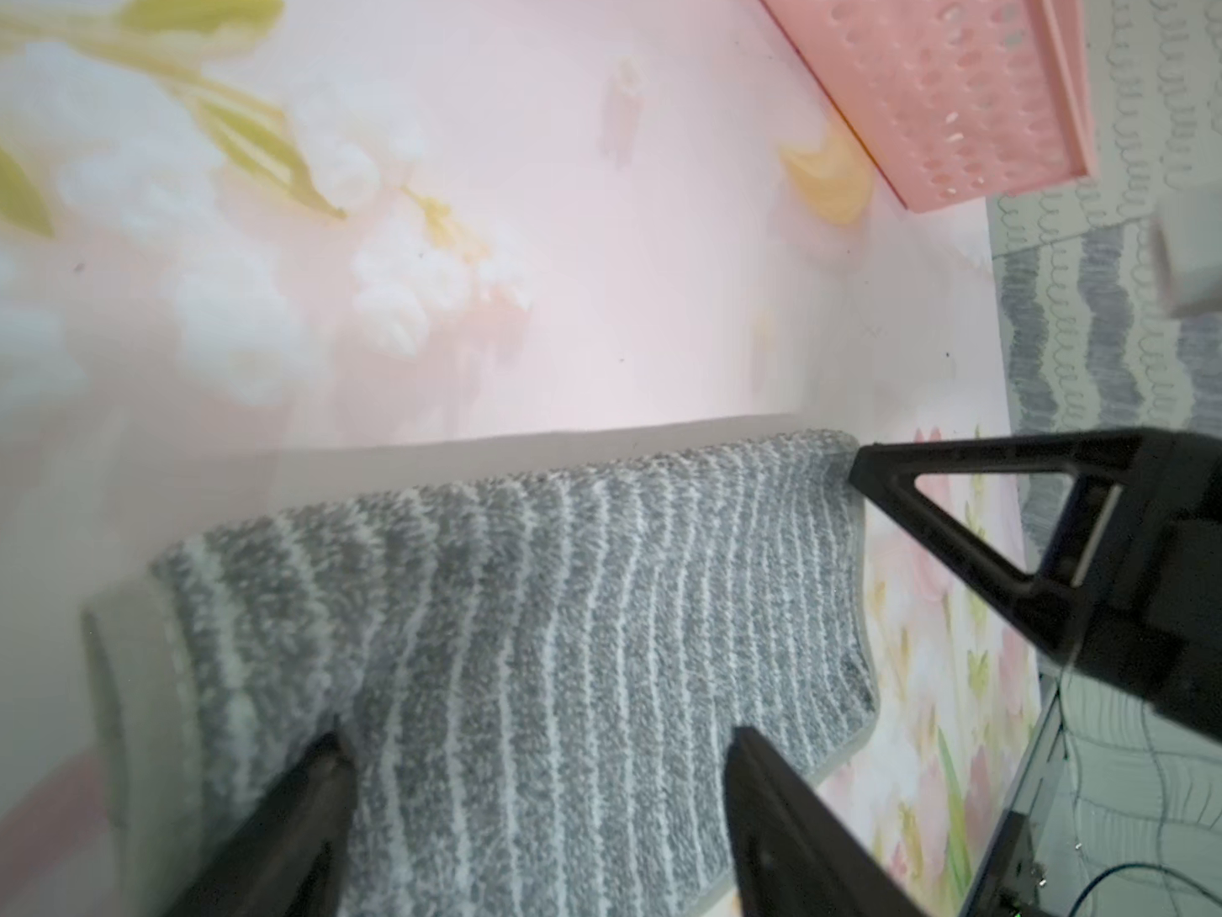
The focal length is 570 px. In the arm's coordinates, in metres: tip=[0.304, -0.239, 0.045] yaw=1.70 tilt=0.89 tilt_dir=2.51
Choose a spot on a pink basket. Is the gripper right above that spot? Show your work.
Pink basket: pixel (934, 37)
Spot straight below the gripper: (456, 717)
Offset right in the picture ≈ 0.207 m
Offset up in the picture ≈ 0.229 m
Picture right, in the arm's axes = (cos(yaw), sin(yaw)) = (cos(1.70), sin(1.70)) = (-0.129, 0.992)
Picture up, in the arm's axes = (-sin(yaw), cos(yaw)) = (-0.992, -0.129)
Move = offset right × picture right + offset up × picture up = 0.207 × (-0.129, 0.992) + 0.229 × (-0.992, -0.129) = (-0.254, 0.176) m
Goal = tip + move = (0.304, -0.239) + (-0.254, 0.176) = (0.050, -0.063) m
Length of the move = √((-0.254)² + 0.176²) = 0.309 m
Lined up (within 0.02 m)? 0.309 ≥ 0.02, so no
